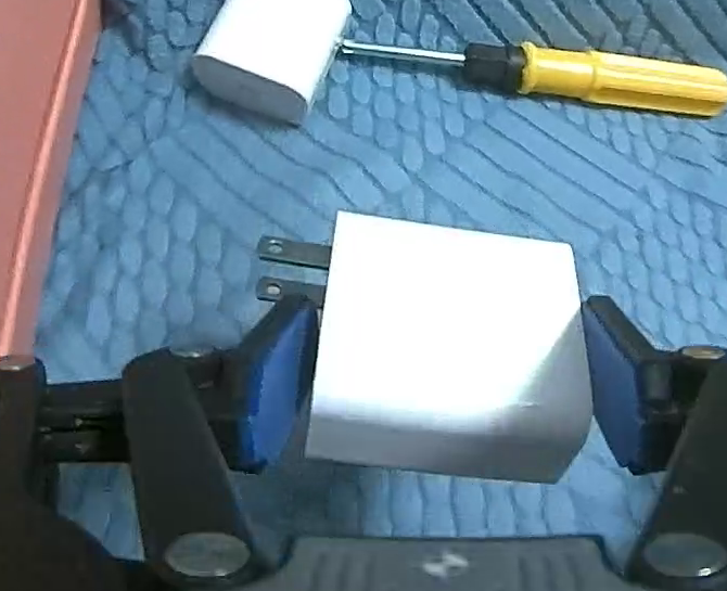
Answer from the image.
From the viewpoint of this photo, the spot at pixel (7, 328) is 7.9 in away.
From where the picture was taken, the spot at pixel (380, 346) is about 5.8 in away.
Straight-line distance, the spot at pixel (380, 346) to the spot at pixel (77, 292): 5.1 in.
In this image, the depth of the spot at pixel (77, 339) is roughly 9.2 in.
